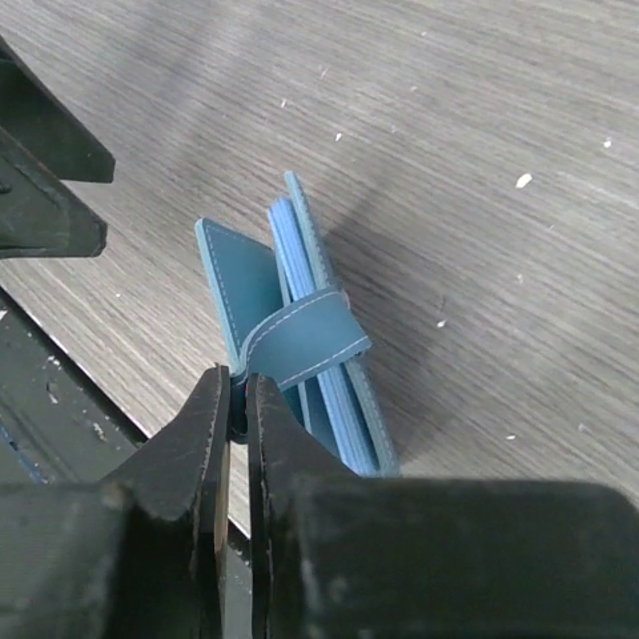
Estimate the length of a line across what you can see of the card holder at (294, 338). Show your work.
True span ~ 3.7 cm
Edges: (228, 350), (355, 320)
Apparent span = sqrt((355 - 228)**2 + (350 - 320)**2) = 130 px
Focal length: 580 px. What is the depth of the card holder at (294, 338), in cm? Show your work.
Distance = focal length * true span / apparent span = 580 * 3.7 / 130 = 16.5 cm
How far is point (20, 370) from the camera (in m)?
0.34
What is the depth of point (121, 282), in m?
0.31
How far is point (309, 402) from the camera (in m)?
0.16
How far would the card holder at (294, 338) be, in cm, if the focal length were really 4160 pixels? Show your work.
Distance = focal length * true span / apparent span = 4160 * 3.7 / 130 = 118.4 cm
